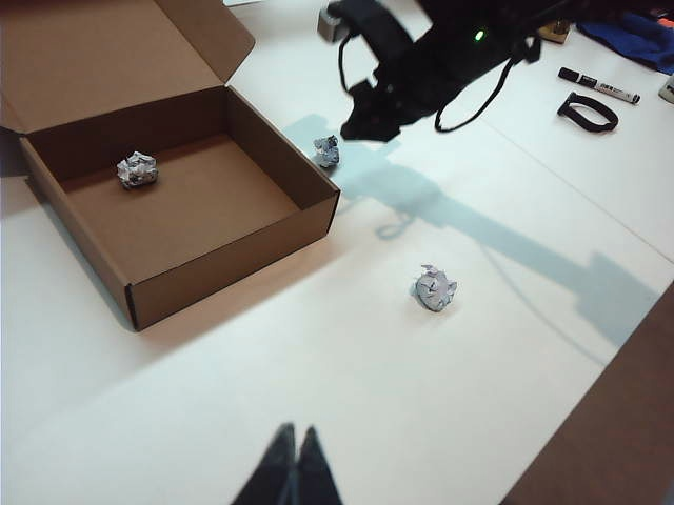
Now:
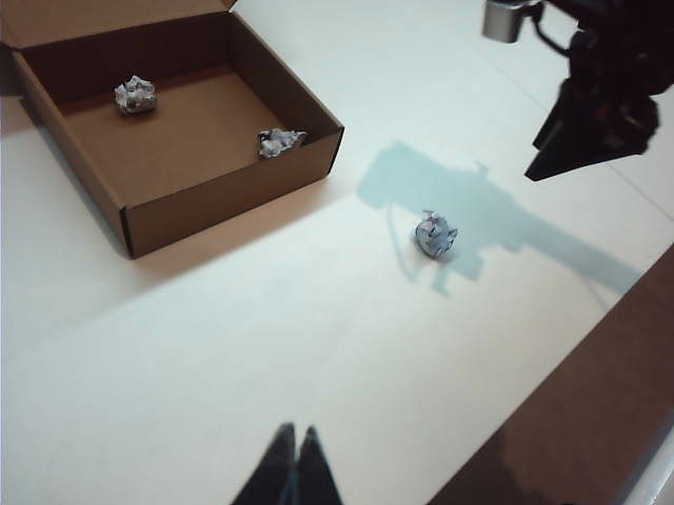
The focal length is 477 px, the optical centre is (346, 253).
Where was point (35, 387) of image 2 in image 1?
[43, 471]
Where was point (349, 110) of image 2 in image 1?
[343, 171]
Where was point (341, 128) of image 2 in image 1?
[337, 191]
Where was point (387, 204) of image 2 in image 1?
[385, 260]
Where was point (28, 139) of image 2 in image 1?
[33, 216]
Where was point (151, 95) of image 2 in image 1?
[152, 168]
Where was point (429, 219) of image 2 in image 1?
[428, 274]
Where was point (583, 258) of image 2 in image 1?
[583, 303]
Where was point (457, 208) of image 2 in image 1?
[454, 260]
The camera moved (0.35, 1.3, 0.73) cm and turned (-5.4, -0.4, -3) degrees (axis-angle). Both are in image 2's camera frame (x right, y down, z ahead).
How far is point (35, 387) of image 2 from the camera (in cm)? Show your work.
In image 1: (43, 471)
Lens distortion: small
With the camera's turn undone = (43, 471) rotated by (5.4, 0.4, 3) degrees = (49, 403)
Parallax in y = 403 - 387 = 16 px
Pixels from centre = 403 - 253 = 150 px
Depth = (focal length * move down - pixels from centre * move ahead) / parallax = (477 * 1.3 - 150 * 0.73) / 16 = (620.1 - 109.5) / 16 = 510.6 / 16 = 31.9 cm
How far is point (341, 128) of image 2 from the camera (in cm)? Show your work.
In image 1: (337, 191)
Lens distortion: small
With the camera's turn undone = (337, 191) rotated by (5.4, 0.4, 3) degrees = (345, 144)
Parallax in y = 144 - 128 = 16 px
Pixels from centre = 144 - 253 = -109 px
Depth = (focal length * move down - pixels from centre * move ahead) / parallax = (477 * 1.3 - (-109) * 0.73) / 16 = (620.1 - (-79.57)) / 16 = 699.67 / 16 = 43.7 cm
